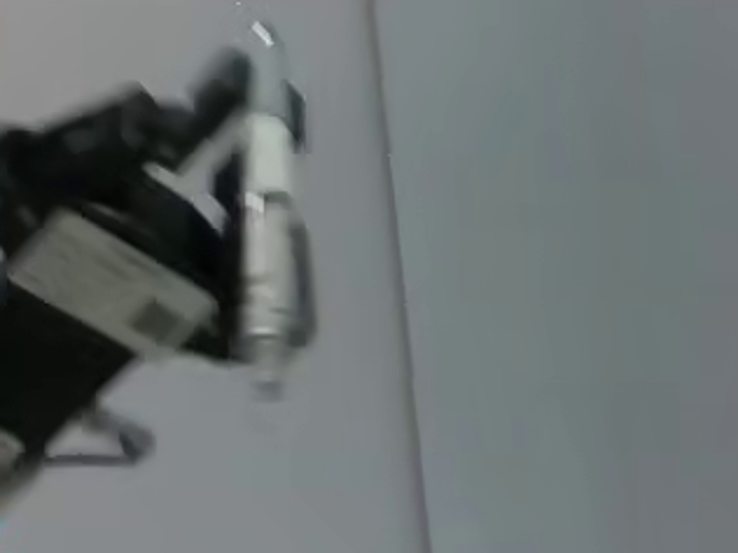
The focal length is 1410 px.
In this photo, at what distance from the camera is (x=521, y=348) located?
33.59 inches

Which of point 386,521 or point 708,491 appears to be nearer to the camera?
point 708,491

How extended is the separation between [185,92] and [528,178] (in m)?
0.243

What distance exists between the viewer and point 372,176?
0.972m

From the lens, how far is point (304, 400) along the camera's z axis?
0.946 meters

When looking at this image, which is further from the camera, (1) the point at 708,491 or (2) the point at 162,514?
(2) the point at 162,514

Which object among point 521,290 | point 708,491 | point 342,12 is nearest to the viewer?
point 708,491

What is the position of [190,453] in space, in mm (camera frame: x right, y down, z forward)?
(-115, 115, 914)

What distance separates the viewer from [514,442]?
869 mm

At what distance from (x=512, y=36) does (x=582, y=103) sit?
0.080 m

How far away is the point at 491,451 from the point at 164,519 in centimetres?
21.3

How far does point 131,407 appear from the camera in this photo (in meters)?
0.904

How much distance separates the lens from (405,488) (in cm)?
97.3

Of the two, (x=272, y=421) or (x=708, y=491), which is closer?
(x=708, y=491)

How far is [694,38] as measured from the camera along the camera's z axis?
0.707 m

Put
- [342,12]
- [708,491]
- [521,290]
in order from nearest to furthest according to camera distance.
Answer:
[708,491]
[521,290]
[342,12]

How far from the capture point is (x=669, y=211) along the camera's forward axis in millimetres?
729

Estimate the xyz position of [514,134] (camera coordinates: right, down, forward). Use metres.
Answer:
(0.088, -0.086, 0.845)

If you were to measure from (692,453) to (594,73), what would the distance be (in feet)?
0.702

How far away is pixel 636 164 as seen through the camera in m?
0.749

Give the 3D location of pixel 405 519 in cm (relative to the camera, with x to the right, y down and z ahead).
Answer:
(2.5, 16.7, 97.3)

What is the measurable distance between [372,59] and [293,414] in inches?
9.88

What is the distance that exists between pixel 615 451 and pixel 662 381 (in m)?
0.059
